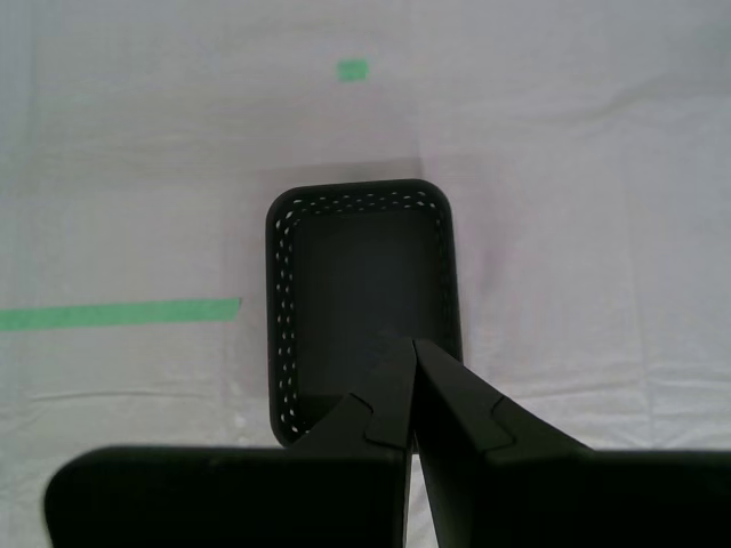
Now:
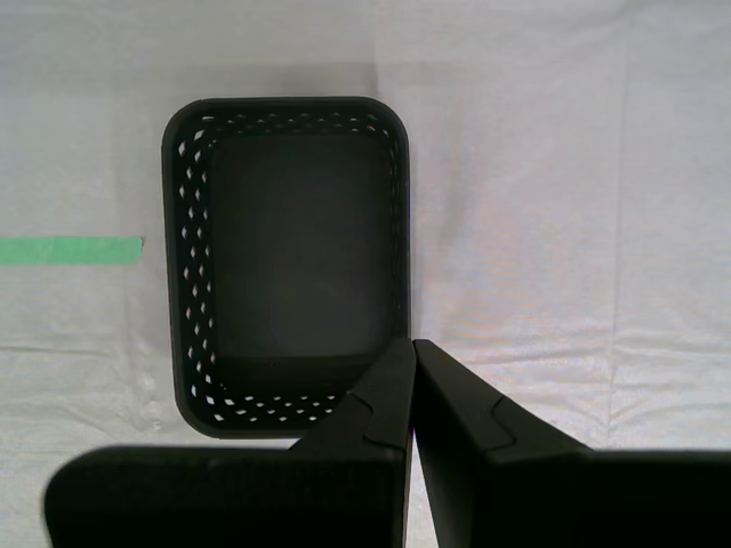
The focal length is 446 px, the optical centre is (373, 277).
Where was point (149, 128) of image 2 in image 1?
[248, 214]
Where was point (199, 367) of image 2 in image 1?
[286, 399]
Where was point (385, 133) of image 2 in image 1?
[432, 205]
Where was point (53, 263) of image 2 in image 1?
[168, 321]
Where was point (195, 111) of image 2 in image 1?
[290, 196]
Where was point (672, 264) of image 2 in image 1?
[688, 302]
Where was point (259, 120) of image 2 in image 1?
[335, 201]
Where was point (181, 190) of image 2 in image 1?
[277, 255]
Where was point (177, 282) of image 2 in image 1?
[274, 325]
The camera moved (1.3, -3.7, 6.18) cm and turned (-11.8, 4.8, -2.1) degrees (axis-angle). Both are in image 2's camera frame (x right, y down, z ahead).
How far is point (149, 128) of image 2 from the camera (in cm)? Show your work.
Same point in image 1: (248, 214)
Lens distortion: small
Corrected for the turn = (248, 214) rotated by (11.8, -4.8, 2.1) degrees = (203, 107)
Disparity in x = 203 - 149 = 54 px
Pixels from centre = 203 - 373 = -170 px
Depth = (focal length · move right - pixels from centre · move ahead) / disparity = (446 · 1.3 - (-170) · 6.18) / 54 = (579.8 - (-1050.6)) / 54 = 1630.4 / 54 = 30.2 cm
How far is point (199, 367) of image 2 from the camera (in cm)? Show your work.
Same point in image 1: (286, 399)
Lens distortion: small
Corrected for the turn = (286, 399) rotated by (11.8, -4.8, 2.1) degrees = (247, 302)
Disparity in y = 302 - 367 = -65 px
Pixels from centre = 302 - 277 = 25 px
Depth = (focal length · move down - pixels from centre · move ahead) / disparity = (446 · (-3.7) - 25 · 6.18) / (-65) = (-1650.2 - 154.5) / (-65) = -1804.7 / (-65) = 27.8 cm
